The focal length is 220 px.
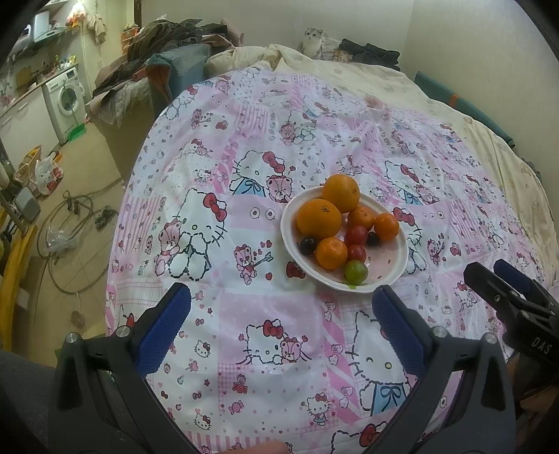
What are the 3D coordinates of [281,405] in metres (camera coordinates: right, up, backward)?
(0.000, -0.184, -0.161)

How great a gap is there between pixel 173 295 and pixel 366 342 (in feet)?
0.766

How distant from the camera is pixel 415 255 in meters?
0.296

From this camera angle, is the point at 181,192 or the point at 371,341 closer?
the point at 371,341

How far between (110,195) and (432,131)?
1612 mm

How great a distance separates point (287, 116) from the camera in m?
0.500

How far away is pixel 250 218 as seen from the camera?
307mm

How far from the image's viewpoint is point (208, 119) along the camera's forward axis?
43.2cm

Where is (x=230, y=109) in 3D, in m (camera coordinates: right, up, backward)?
(-0.125, 0.282, -0.465)

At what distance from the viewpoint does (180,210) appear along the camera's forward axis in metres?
0.281

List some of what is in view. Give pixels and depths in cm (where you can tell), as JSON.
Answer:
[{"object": "white plate", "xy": [394, 265], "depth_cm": 27.6}, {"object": "washing machine", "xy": [66, 99]}, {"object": "cloth", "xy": [244, 195], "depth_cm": 32.7}]

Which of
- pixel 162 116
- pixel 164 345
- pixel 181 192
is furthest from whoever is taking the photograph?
pixel 162 116

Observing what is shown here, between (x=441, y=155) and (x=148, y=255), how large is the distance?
2.657ft

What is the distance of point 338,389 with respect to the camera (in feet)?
0.577

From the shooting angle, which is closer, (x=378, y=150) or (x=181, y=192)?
(x=181, y=192)

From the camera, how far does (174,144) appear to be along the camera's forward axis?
0.378 metres

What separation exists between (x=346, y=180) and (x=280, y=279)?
0.177 meters

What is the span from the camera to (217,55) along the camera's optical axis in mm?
616
